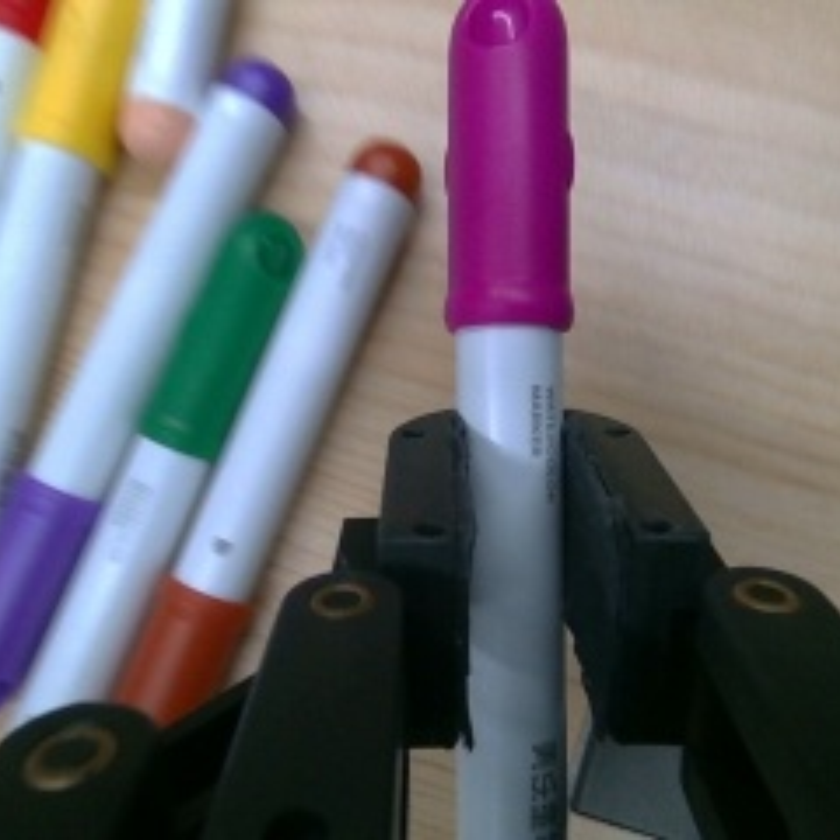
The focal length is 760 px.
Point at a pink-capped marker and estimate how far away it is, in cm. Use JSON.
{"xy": [505, 309], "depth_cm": 9.4}
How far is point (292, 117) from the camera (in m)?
0.152
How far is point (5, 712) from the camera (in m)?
0.149
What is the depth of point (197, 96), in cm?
14.9
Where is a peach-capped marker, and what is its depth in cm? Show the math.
Position in the image: (176, 666)
Endpoints: (240, 417), (310, 447)
Apparent size = sqrt((310 - 240)**2 + (447 - 417)**2) = 76 px
Actual size ~ 1.4 cm
Depth = focal length * actual size / apparent size = 760 * 1.4 / 76 = 14.0 cm
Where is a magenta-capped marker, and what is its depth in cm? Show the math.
Position in the image: (512, 155)
Endpoints: (449, 166), (572, 166)
Apparent size = 572 - 449 = 123 px
Actual size ~ 1.6 cm
Depth = focal length * actual size / apparent size = 760 * 1.6 / 123 = 9.9 cm
